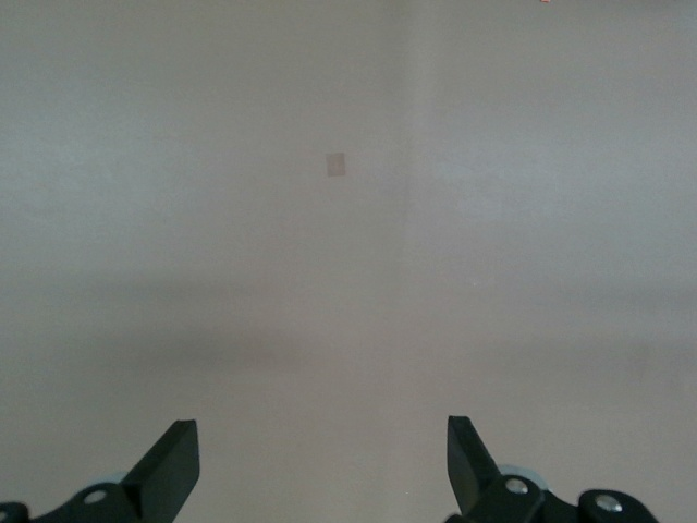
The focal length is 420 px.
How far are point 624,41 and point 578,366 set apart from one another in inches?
17.33

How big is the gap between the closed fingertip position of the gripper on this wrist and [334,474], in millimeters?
493

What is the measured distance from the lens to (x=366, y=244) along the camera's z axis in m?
0.56

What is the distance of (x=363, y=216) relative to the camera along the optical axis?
560 mm

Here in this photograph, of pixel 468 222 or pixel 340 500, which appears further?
pixel 340 500

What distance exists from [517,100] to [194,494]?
0.70 meters

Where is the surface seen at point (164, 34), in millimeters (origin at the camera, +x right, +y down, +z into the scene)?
(-235, -291, 526)

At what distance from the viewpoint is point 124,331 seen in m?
0.56

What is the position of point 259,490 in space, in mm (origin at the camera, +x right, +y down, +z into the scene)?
(-131, 320, 597)

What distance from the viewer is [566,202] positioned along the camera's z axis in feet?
1.86

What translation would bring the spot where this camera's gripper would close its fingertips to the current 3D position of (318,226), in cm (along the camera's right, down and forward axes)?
(-3.4, -11.5, 39.5)

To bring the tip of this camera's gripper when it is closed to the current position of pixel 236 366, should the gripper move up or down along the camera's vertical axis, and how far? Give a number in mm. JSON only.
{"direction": "down", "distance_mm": 75}

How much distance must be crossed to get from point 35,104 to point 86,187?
118mm

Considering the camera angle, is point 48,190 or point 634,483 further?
point 634,483

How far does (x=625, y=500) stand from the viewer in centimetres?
9.4

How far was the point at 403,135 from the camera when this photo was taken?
551 millimetres

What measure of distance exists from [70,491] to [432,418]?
51.7cm

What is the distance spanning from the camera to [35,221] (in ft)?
1.79

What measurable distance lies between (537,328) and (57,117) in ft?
2.27

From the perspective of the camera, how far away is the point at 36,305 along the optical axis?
1.824 feet

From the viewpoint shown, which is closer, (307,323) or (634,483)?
(307,323)

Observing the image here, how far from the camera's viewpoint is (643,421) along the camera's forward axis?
0.61m

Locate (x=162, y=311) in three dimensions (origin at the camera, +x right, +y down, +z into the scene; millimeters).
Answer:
(-253, 60, 564)

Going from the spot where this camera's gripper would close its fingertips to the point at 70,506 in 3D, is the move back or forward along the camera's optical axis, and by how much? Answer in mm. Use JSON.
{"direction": "back", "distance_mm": 65}

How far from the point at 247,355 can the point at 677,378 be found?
0.61m
